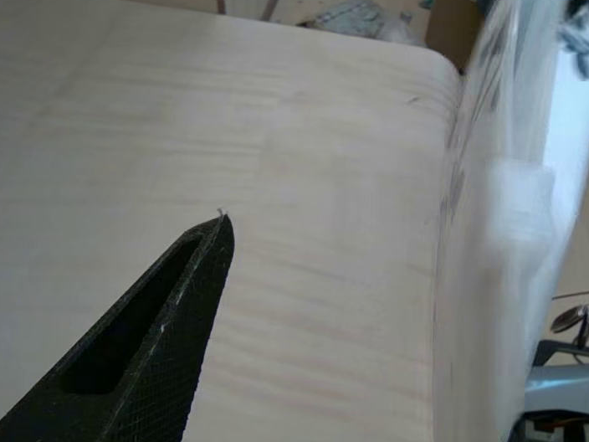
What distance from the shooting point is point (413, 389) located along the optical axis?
0.773ft

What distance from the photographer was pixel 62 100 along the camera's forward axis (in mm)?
369

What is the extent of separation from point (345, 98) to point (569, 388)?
64.0 centimetres

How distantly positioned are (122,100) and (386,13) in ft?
4.872

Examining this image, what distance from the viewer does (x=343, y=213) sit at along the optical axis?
12.15 inches

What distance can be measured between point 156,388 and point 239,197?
0.229m

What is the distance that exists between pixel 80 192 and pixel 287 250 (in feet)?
0.386

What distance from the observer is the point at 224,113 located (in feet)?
1.196

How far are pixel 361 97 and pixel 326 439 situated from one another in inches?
9.33

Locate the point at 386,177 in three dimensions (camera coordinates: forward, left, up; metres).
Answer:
(0.327, -0.056, 0.026)

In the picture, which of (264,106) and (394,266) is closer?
(394,266)

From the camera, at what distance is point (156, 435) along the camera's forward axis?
9.2 cm

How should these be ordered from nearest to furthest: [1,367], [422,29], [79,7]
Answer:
[1,367] < [79,7] < [422,29]

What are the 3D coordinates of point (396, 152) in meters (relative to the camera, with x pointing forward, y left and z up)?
(0.341, -0.064, 0.043)

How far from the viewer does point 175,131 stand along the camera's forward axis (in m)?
0.353

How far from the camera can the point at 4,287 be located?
0.916ft

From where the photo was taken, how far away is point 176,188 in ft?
1.057

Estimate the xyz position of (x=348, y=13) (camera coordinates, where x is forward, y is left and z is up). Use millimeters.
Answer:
(1681, -168, 625)

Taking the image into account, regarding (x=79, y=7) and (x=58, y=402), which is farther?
(x=79, y=7)

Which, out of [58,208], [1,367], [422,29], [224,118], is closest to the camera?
[1,367]

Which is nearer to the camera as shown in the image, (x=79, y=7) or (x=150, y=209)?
(x=150, y=209)

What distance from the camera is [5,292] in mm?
277

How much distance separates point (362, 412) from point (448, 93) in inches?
9.71
